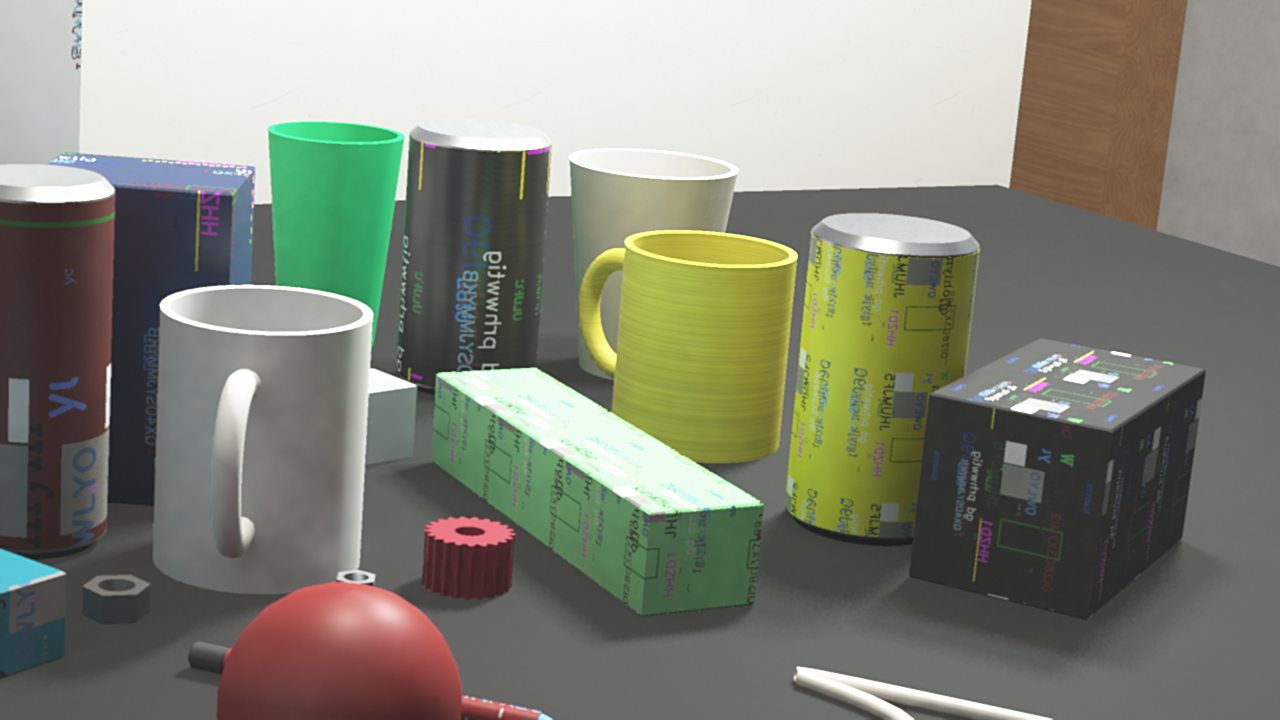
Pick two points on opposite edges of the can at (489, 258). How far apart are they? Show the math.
Physical size ≈ 6.5 cm
Opposite edges: (402, 254), (543, 261)
Size in pixels = √((543 − 402)² + (261 − 254)²) = 141 px
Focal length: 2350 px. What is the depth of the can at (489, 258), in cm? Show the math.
Depth = focal length × physical size / size in pixels = 2350 × 6.5 / 141 = 108.3 cm
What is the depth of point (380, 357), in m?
1.15
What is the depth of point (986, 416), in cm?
86.4
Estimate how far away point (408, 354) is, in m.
1.09
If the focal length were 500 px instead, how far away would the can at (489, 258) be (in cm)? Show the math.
Depth = focal length × physical size / size in pixels = 500 × 6.5 / 141 = 23.0 cm
